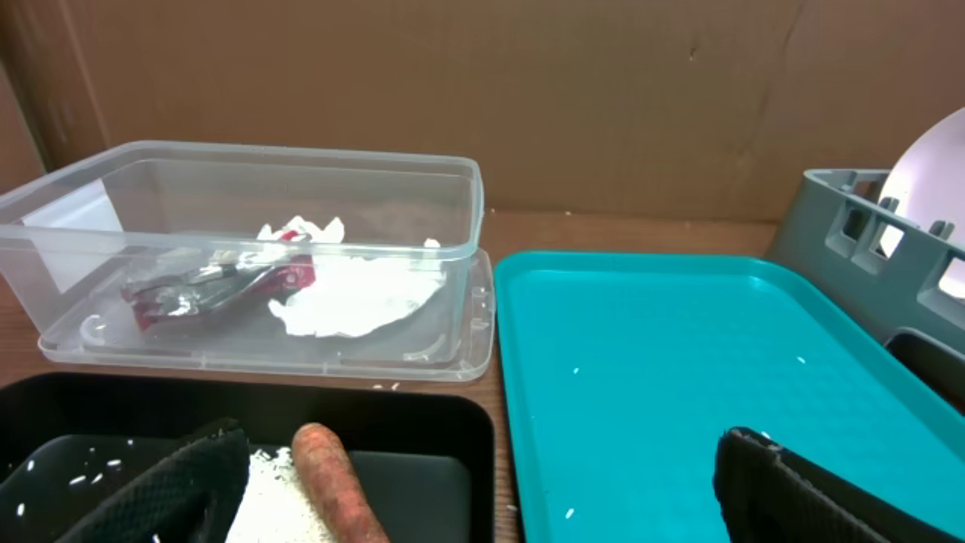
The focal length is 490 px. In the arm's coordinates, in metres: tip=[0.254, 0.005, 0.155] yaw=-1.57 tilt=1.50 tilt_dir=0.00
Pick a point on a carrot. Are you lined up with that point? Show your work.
Carrot: pixel (335, 483)
Going straight down, the gripper lands: below the image
Gap right in the image: about -0.064 m
Gap up in the image: about 0.091 m
Image right, in the arm's axes = (cos(yaw), sin(yaw)) = (cos(-1.57), sin(-1.57)) = (0.001, -1.000)
Image up, in the arm's axes = (-sin(yaw), cos(yaw)) = (1.000, 0.001)
Move = gap right * image right + gap up * image up = -0.064 * (0.001, -1.000) + 0.091 * (1.000, 0.001) = (0.091, 0.064) m
New position = tip + move = (0.254, 0.005) + (0.091, 0.064) = (0.345, 0.069) m
Length of the move = sqrt(0.091^2 + 0.064^2) = 0.111 m
Lined up (within 0.02 m)? 0.111 >= 0.02, so no
